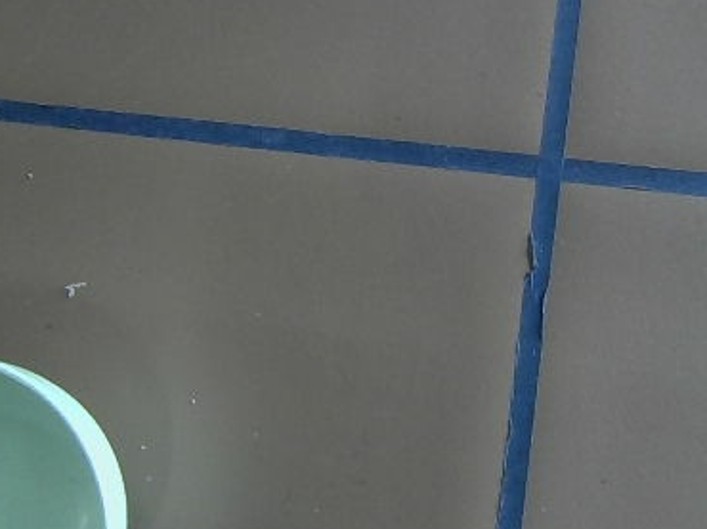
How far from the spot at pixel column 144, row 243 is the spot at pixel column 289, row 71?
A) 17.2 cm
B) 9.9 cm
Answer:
B)
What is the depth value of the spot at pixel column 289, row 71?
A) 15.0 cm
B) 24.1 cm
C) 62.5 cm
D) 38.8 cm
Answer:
D)
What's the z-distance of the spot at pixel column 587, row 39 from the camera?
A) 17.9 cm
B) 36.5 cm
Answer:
B)
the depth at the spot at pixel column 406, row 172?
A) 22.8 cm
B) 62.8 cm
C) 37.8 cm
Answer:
C)
